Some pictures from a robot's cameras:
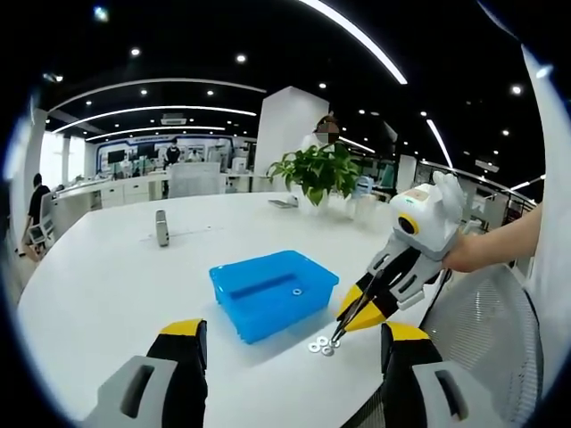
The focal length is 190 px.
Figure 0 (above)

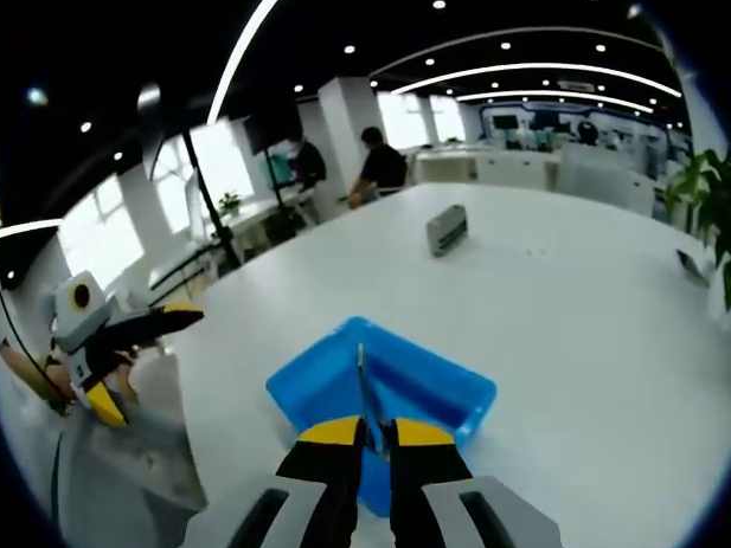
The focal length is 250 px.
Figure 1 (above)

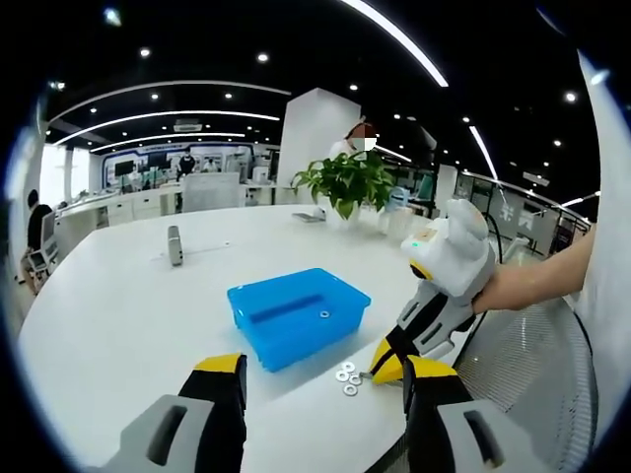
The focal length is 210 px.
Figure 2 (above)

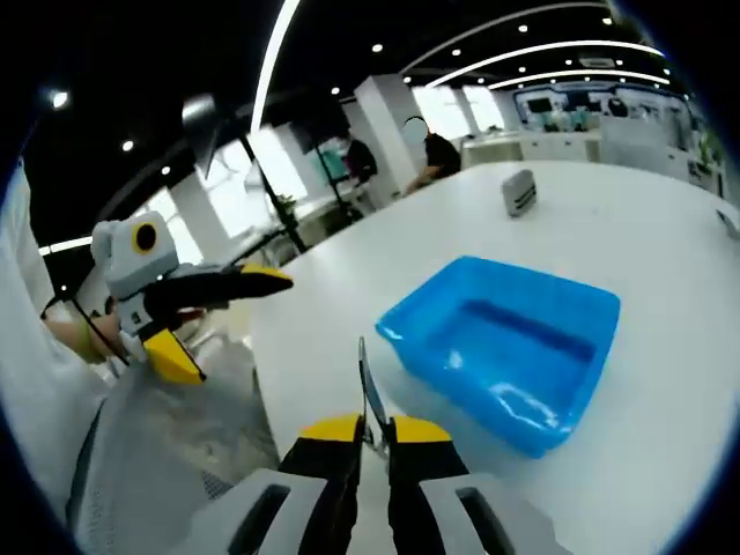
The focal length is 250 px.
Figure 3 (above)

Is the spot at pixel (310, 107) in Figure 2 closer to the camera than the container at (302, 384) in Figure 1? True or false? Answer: False.
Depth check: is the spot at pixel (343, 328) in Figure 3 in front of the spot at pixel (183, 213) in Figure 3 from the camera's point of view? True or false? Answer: True.
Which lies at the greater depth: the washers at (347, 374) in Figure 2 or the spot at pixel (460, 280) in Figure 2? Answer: The washers at (347, 374) in Figure 2.
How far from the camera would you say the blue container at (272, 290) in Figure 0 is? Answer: 0.314 m.
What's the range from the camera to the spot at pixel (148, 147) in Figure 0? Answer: 3.427 m.
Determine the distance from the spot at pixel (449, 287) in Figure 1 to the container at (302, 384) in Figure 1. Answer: 0.250 m.
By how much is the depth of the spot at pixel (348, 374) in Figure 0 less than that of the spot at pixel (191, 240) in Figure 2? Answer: 0.370 m.
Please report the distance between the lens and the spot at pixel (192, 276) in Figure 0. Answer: 0.314 m.
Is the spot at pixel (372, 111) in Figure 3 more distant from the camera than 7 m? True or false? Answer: False.
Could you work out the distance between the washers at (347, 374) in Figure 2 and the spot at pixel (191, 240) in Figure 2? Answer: 0.577 m.
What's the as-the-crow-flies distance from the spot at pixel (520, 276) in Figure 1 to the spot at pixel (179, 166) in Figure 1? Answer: 4.377 m.
